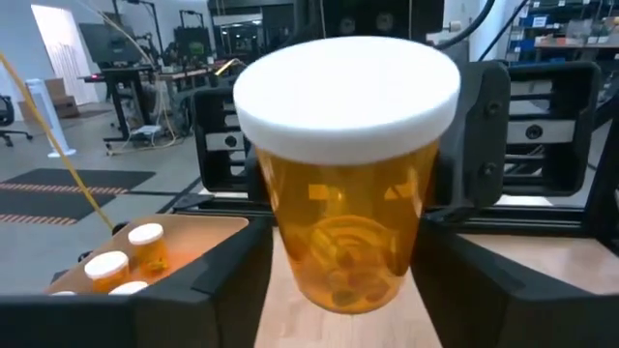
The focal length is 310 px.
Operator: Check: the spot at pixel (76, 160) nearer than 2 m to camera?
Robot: No.
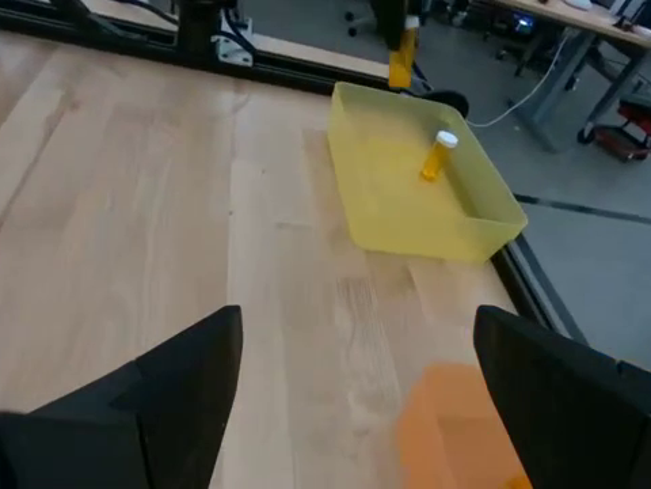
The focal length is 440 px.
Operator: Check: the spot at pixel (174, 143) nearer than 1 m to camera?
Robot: Yes.
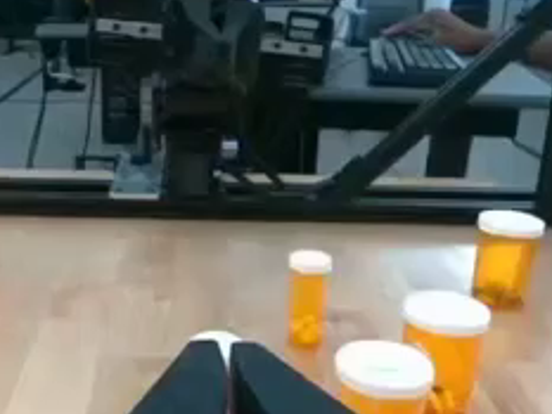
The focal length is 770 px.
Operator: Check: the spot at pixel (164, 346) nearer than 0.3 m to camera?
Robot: No.
